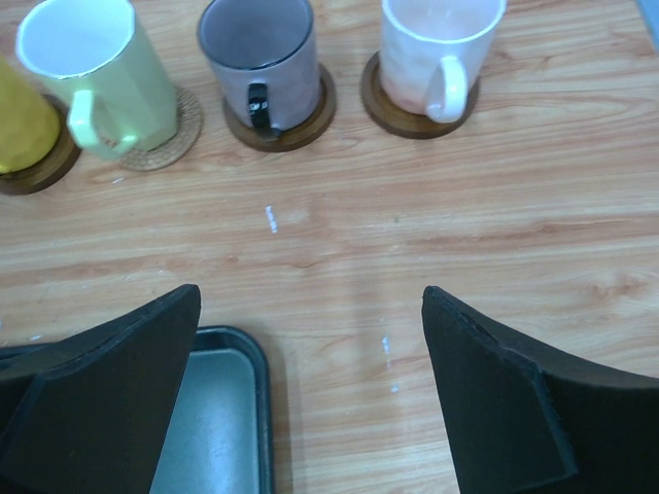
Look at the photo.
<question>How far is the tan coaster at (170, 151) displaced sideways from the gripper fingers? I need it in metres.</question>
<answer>left: 0.141</answer>
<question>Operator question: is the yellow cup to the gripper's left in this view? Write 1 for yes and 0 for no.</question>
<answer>1</answer>
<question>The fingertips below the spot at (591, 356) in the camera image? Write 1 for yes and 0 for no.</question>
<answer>0</answer>
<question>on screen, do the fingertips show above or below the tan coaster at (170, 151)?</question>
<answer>below</answer>
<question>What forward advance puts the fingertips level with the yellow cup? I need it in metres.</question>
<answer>0.227</answer>
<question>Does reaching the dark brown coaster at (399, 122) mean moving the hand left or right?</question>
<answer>right</answer>
